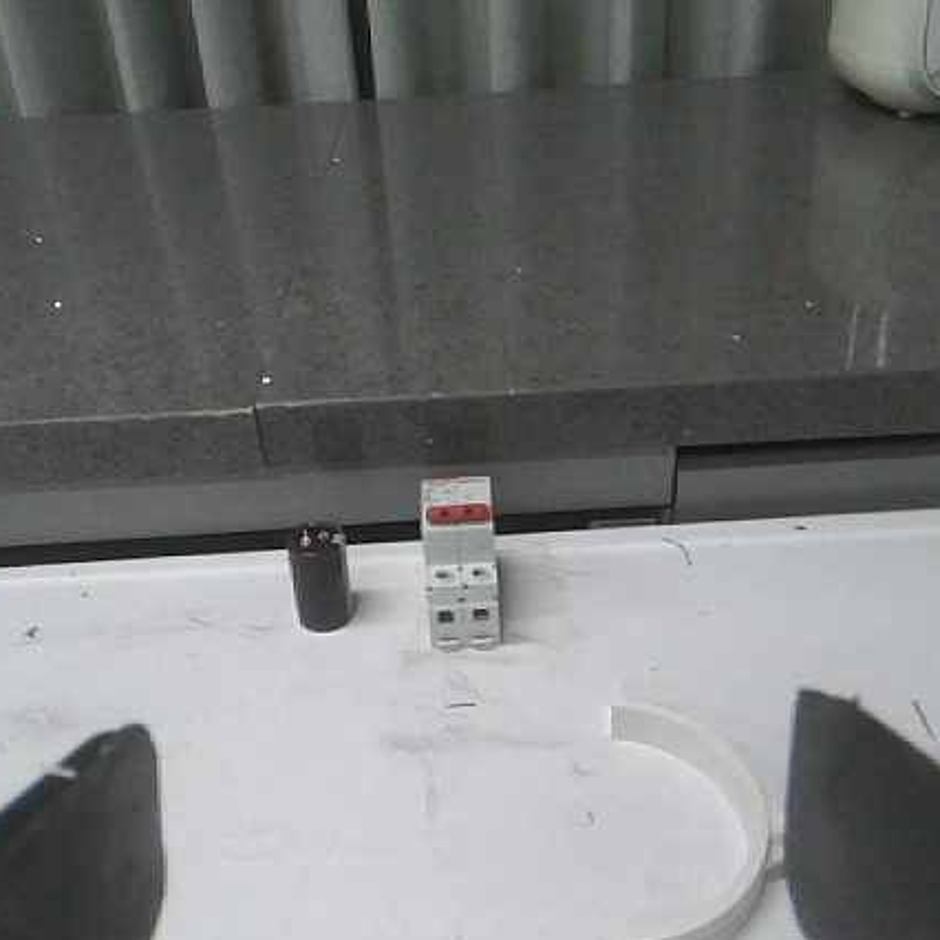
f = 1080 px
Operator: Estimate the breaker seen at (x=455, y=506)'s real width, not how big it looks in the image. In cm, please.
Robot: 3.3 centimetres
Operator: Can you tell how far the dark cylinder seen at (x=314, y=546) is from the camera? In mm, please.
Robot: Approximately 538 millimetres.
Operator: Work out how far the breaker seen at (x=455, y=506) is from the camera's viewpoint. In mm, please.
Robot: About 523 millimetres.
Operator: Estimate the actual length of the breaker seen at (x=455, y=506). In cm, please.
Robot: I make the breaker seen at (x=455, y=506) about 8.2 centimetres.
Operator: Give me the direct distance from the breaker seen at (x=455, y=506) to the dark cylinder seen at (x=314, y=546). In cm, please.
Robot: Estimated: 7.4 centimetres.
